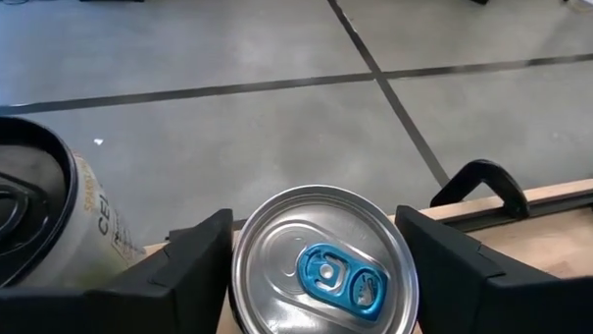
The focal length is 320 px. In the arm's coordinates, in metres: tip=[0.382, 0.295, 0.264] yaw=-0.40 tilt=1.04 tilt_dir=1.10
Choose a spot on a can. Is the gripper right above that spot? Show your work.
Can: pixel (323, 270)
Spot straight below the gripper: (310, 225)
Error right in the picture ≈ 0.001 m
Error up in the picture ≈ -0.019 m
Picture right, in the arm's axes = (cos(yaw), sin(yaw)) = (cos(-0.40), sin(-0.40)) = (0.921, -0.389)
Picture up, in the arm's axes = (-sin(yaw), cos(yaw)) = (0.389, 0.921)
Move = error right · picture right + error up · picture up = 0.001 · (0.921, -0.389) + (-0.019) · (0.389, 0.921) = (-0.006, -0.018) m
New position = tip + move = (0.382, 0.295) + (-0.006, -0.018) = (0.376, 0.277) m
Distance to move = √((-0.006)² + (-0.018)²) = 0.019 m
Lined up (within 0.02 m)? 0.019 < 0.02, so yes
